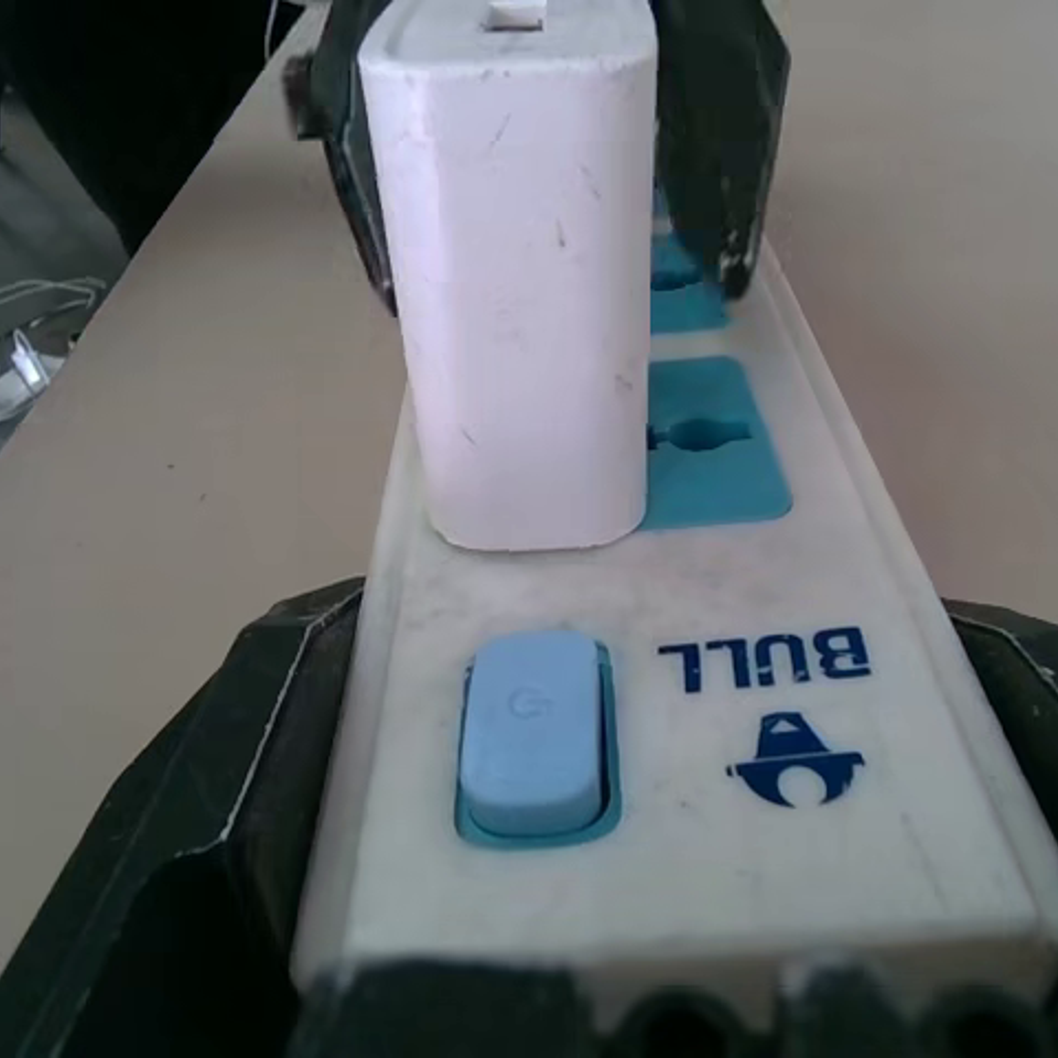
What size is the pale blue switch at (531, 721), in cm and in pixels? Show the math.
True size ~ 1.7 cm
Opposite edges: (531, 633), (531, 836)
Apparent size = 836 - 633 = 203 px
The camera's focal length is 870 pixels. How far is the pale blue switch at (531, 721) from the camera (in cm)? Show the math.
Distance from the camera = focal length * true size / apparent size = 870 * 1.7 / 203 = 7.3 cm
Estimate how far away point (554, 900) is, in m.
0.064
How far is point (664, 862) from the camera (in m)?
0.065
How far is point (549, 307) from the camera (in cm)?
7.6
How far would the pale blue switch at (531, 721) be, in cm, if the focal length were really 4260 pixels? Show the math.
Distance from the camera = focal length * true size / apparent size = 4260 * 1.7 / 203 = 35.7 cm
